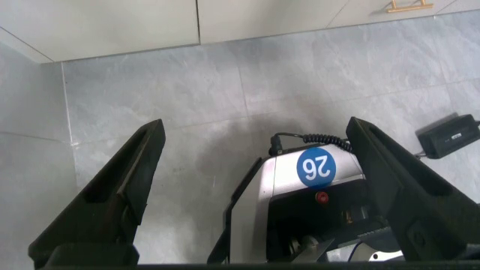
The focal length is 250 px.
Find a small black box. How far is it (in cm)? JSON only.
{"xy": [448, 135], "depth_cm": 86.5}
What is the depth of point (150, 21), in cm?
58.6
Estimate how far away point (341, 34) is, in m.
0.909
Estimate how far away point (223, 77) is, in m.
0.836
